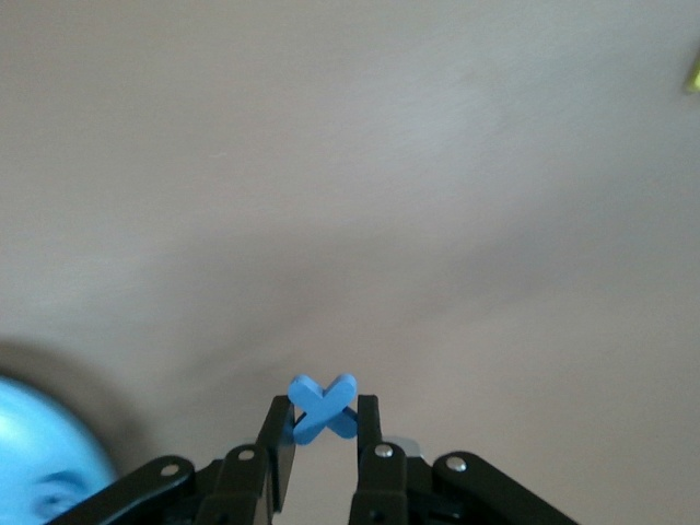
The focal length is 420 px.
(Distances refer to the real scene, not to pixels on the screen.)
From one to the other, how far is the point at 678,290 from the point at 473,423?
0.150 m

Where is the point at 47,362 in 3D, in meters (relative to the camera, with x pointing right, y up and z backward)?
(-0.184, -0.059, -0.253)

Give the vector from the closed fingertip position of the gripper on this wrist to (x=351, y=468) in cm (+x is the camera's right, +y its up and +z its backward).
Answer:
(1.0, -7.0, -10.4)

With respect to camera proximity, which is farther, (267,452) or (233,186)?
(233,186)

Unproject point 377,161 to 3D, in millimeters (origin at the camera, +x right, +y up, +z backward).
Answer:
(14, 58, -240)

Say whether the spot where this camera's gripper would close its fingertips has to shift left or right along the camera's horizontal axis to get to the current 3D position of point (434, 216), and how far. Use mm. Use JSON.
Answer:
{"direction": "right", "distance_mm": 59}

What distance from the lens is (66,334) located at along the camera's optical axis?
0.822 feet

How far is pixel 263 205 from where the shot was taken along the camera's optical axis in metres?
0.242

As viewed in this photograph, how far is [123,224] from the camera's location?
0.794 ft

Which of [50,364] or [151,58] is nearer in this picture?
[151,58]

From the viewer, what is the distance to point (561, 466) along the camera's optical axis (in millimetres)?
271

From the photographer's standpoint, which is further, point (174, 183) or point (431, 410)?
point (431, 410)

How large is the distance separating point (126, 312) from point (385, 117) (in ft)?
0.620

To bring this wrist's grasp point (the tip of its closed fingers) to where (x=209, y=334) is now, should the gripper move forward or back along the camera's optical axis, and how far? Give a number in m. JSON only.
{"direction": "forward", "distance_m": 0.089}

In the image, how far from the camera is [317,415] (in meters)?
0.147

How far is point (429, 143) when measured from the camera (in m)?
0.239

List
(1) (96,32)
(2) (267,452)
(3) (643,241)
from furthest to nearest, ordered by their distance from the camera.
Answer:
(3) (643,241), (1) (96,32), (2) (267,452)

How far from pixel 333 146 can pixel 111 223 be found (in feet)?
0.443

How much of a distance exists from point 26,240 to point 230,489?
0.225 metres

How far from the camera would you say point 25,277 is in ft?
0.804

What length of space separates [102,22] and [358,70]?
0.460 ft

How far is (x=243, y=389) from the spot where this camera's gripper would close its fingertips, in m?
0.111

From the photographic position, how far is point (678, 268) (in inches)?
10.00

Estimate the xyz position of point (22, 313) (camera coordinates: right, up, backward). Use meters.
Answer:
(-0.195, -0.029, -0.248)

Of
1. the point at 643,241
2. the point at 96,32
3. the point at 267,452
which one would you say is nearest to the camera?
the point at 267,452

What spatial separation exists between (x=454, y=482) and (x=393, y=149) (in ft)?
0.596

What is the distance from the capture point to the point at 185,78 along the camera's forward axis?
0.758 feet
